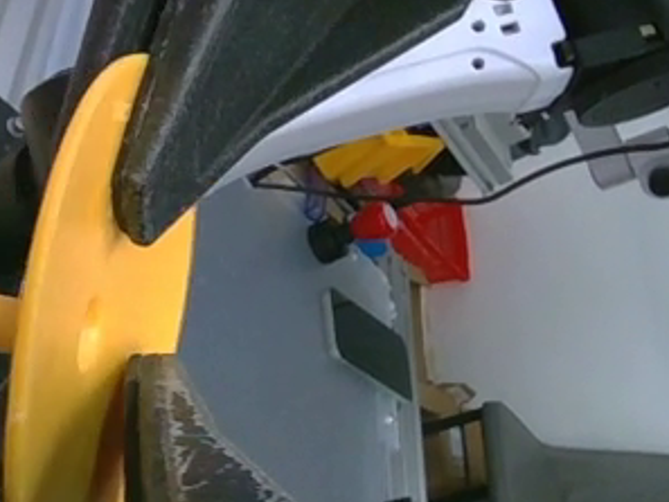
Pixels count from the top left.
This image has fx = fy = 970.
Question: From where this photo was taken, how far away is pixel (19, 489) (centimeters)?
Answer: 9.4

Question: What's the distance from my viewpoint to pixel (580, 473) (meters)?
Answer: 2.521

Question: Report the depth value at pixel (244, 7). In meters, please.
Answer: 0.126

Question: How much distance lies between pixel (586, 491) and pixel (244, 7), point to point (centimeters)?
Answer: 250.5

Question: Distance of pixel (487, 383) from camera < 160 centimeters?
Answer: no

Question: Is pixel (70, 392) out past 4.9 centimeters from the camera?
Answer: yes

